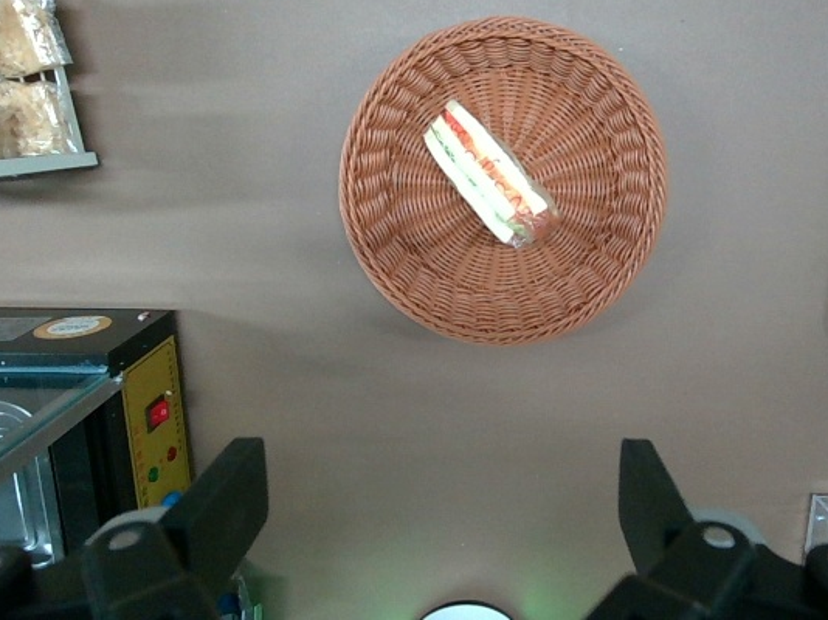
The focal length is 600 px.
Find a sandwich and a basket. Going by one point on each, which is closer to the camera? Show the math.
Sandwich: at (490, 172), depth ~ 49.7 cm
Basket: at (603, 196), depth ~ 58.3 cm
Depths: 49.7 < 58.3
Closer to the camera: sandwich
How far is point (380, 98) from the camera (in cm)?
51.9
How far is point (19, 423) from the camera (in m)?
0.422
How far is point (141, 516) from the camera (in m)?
0.116
